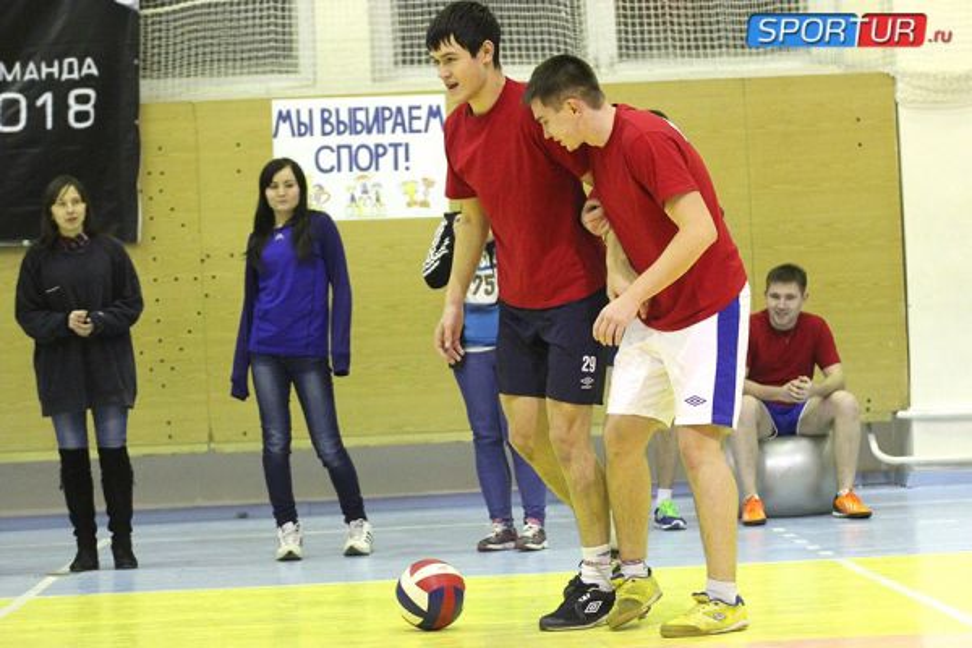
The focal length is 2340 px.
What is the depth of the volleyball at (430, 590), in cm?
770.1
